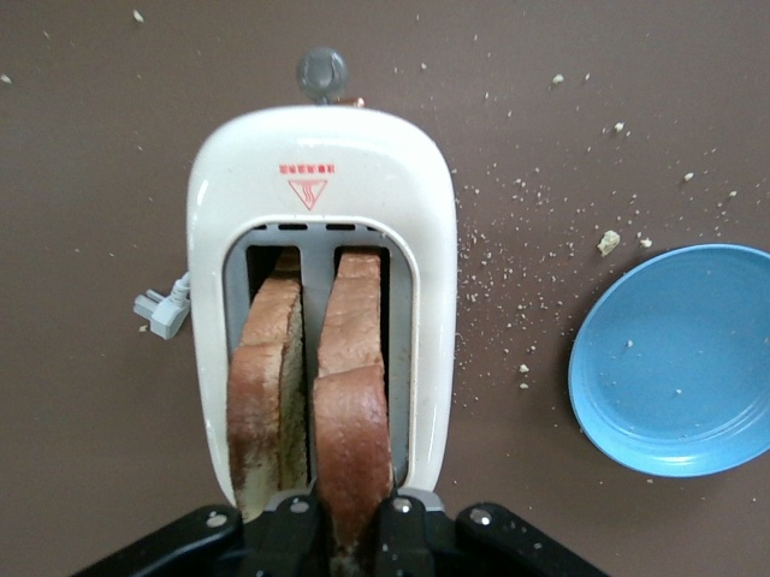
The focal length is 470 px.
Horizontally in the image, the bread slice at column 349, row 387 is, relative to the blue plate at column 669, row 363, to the left.
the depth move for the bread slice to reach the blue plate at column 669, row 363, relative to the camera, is farther
